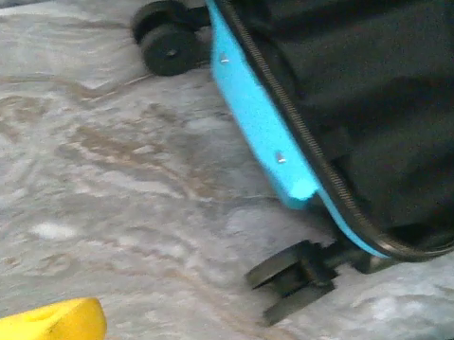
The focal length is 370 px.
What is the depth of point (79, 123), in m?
0.333
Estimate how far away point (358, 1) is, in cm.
40.5
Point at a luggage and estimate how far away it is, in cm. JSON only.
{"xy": [398, 83], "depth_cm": 37.2}
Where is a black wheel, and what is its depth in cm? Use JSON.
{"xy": [169, 46], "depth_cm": 34.0}
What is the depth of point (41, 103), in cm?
33.5
